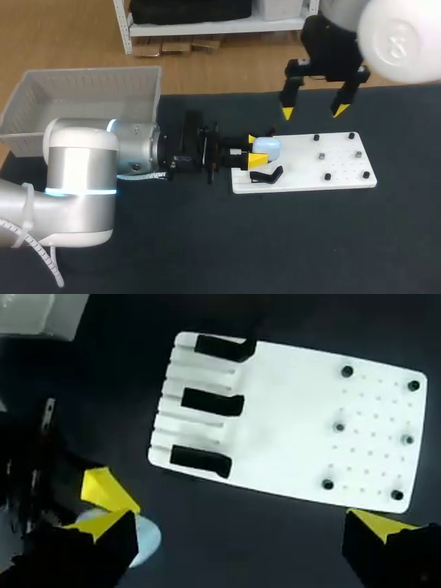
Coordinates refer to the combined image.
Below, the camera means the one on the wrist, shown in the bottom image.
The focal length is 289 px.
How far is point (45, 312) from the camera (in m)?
0.279
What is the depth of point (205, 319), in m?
0.330
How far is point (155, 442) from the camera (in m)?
0.313
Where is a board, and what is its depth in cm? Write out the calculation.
Pixel: (297, 415)
Endpoints: (276, 493), (302, 348)
Span in pixels = sqrt((302 - 276)**2 + (493 - 348)**2) = 147 px
Physical span ~ 15.9 cm
Distance = focal length * physical span / span in pixels = 289 * 15.9 / 147 = 31.3 cm
